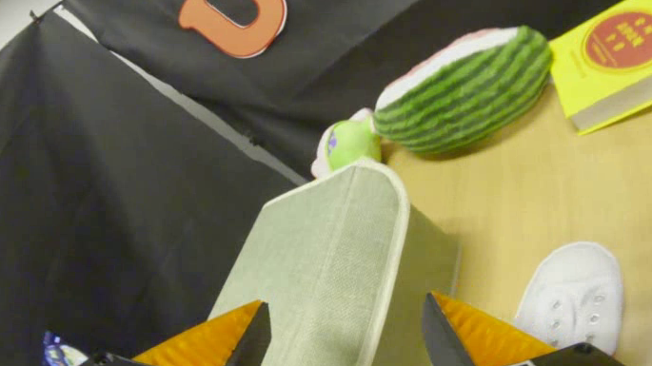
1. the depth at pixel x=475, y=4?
42.2 centimeters
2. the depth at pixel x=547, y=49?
29.9 centimeters
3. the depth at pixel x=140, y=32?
70.2 centimeters
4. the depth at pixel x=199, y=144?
93.4 centimeters
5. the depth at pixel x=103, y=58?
75.2 centimeters
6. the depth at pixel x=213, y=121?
96.0 centimeters
